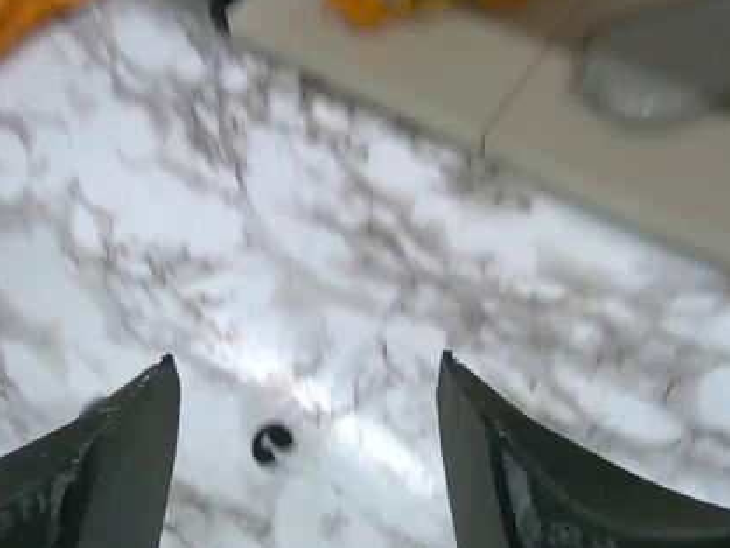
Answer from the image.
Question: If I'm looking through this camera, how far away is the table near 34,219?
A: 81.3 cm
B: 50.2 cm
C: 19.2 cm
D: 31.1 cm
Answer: B: 50.2 cm

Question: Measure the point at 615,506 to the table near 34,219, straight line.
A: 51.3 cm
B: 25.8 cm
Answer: A: 51.3 cm

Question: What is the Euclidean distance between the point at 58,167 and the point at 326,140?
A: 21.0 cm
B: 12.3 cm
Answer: A: 21.0 cm

